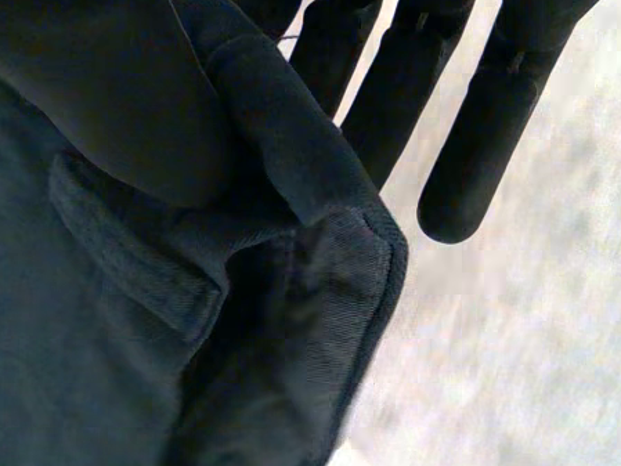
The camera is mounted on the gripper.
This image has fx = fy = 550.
Q1. In this picture, how far from the camera is the spot at (x=457, y=465)?
A. 662 millimeters
B. 1434 millimeters
A1. A

Q2. In this picture, how far from the camera is the spot at (x=600, y=361)?
A. 182 millimeters
B. 608 millimeters
C. 407 millimeters
D. 272 millimeters
A2. B

Q3. How far off is the spot at (x=519, y=184) from the spot at (x=466, y=403)?
A. 134 millimeters
B. 267 millimeters
C. 94 millimeters
D. 189 millimeters
A3. B

Q4. Range to the spot at (x=522, y=215)?
A. 1587 millimeters
B. 2477 millimeters
C. 652 millimeters
D. 1017 millimeters
A4. C

Q5. Depth to the spot at (x=466, y=403), please.
A. 446 millimeters
B. 202 millimeters
C. 663 millimeters
D. 300 millimeters
A5. C

